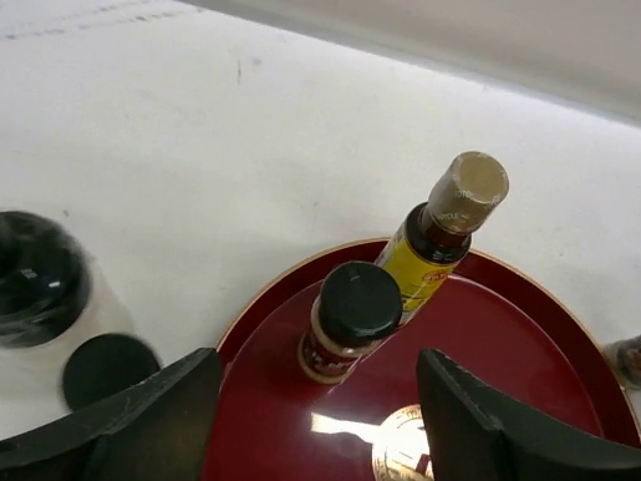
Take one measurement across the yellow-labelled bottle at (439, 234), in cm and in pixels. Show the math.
True span ≈ 3.5 cm
Endpoints: (411, 212), (464, 254)
Span in the image = √((464 - 411)² + (254 - 212)²) = 68 px
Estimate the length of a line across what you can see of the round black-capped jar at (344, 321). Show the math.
True span ≈ 3.7 cm
Endpoints: (318, 295), (372, 349)
Span in the image = √((372 - 318)² + (349 - 295)²) = 76 px
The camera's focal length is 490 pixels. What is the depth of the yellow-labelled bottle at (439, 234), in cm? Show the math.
Distance = focal length · true span / span in the image = 490 · 3.5 / 68 = 25.2 cm
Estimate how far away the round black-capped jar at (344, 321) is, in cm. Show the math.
Distance = focal length · true span / span in the image = 490 · 3.7 / 76 = 23.9 cm
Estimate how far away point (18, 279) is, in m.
0.195
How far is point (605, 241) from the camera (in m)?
0.415
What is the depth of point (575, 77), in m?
0.458
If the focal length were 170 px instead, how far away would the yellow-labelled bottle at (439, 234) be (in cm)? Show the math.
Distance = focal length · true span / span in the image = 170 · 3.5 / 68 = 8.8 cm
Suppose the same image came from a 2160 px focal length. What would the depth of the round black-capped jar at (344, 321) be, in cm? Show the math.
Distance = focal length · true span / span in the image = 2160 · 3.7 / 76 = 105.2 cm
